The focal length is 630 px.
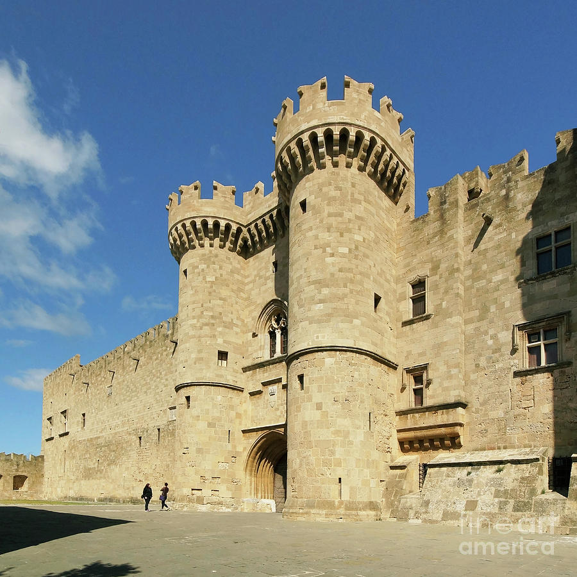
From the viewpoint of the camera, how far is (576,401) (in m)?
14.8

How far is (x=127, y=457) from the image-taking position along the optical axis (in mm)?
31672

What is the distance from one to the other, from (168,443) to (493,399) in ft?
53.2

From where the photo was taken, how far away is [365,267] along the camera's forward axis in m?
18.9

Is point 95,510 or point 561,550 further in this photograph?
point 95,510

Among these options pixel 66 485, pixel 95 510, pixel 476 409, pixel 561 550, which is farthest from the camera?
pixel 66 485

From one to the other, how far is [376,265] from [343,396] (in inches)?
173

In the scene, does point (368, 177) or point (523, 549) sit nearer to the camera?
point (523, 549)

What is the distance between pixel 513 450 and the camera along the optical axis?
1574cm

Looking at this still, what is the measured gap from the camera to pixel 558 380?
50.2 ft

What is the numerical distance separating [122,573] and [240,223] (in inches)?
714

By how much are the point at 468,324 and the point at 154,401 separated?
692 inches

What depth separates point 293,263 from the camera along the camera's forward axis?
64.8ft

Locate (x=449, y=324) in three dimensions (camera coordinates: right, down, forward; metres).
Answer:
(4.64, 1.02, 18.16)

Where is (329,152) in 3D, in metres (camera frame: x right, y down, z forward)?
(1.27, -4.24, 19.64)

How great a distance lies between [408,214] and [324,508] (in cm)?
984

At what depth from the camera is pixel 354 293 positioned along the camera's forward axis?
18406 mm

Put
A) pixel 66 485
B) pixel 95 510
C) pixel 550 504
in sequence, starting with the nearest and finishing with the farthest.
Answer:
pixel 550 504 → pixel 95 510 → pixel 66 485

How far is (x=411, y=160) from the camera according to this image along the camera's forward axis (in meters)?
22.6

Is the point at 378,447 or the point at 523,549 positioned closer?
the point at 523,549

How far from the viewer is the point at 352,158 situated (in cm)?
1972

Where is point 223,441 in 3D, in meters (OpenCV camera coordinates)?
(-2.33, 5.46, 22.53)

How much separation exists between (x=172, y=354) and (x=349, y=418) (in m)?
14.3
